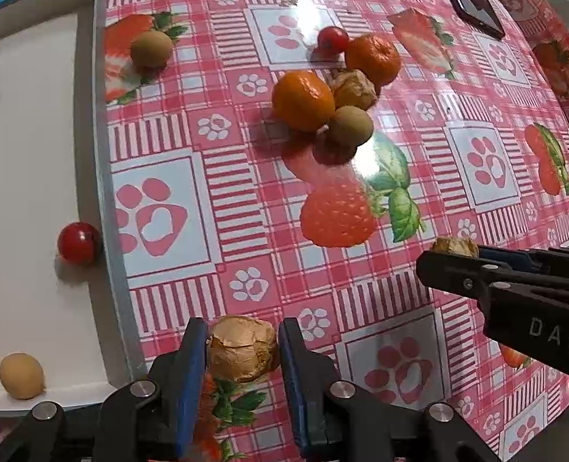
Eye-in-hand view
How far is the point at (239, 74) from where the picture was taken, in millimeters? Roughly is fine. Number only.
198
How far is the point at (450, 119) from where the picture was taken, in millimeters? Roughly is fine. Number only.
230
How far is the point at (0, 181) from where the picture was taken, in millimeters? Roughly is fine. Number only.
146
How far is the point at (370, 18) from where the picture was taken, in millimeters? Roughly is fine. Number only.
239
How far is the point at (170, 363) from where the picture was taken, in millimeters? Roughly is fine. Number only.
89
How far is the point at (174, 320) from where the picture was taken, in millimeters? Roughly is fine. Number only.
160
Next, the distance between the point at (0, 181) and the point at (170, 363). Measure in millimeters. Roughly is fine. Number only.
169
